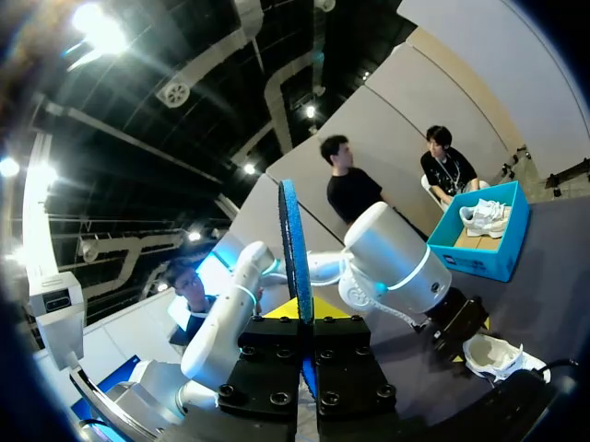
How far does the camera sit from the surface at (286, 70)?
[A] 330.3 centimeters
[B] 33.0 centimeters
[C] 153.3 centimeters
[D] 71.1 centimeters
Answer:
[A]
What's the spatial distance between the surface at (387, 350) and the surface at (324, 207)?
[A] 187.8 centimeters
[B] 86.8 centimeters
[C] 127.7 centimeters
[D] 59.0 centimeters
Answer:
[C]
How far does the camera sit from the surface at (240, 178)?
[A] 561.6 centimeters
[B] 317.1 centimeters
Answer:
[A]
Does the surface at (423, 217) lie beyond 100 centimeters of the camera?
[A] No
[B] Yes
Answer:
[B]
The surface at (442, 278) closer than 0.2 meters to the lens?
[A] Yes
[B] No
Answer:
[B]
